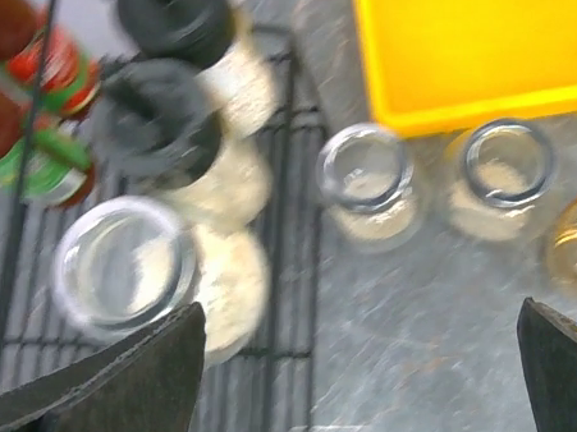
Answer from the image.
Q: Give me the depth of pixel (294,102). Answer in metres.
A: 0.556 metres
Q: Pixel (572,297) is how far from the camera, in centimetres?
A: 44.8 centimetres
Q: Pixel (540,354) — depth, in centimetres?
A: 12.1 centimetres
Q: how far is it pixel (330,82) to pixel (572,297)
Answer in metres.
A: 0.307 metres
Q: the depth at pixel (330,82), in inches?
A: 21.8 inches
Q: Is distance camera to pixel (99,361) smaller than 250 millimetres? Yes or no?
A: yes
